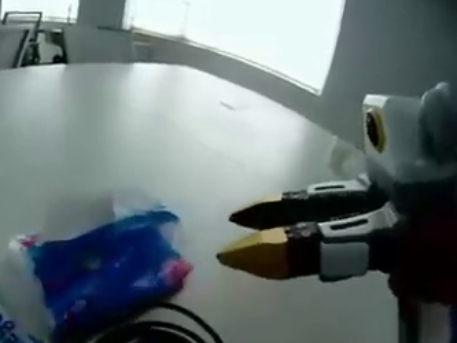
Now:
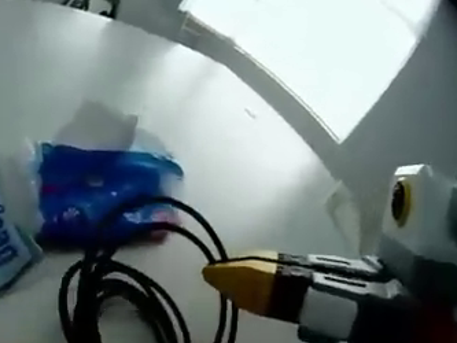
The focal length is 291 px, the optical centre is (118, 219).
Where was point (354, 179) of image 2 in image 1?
[346, 127]
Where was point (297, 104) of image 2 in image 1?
[268, 74]
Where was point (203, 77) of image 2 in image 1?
[171, 87]
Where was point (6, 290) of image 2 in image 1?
out of view
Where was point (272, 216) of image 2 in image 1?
hidden
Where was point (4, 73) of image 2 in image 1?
out of view
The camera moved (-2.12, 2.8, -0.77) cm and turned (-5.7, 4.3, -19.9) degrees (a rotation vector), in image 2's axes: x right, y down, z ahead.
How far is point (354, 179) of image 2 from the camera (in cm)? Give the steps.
Same point in image 1: (346, 127)
Lens distortion: too large to triangulate
Estimated depth ≈ 135.6 cm
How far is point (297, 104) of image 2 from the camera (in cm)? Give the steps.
Same point in image 1: (268, 74)
Lens distortion: too large to triangulate
Estimated depth ≈ 151.4 cm
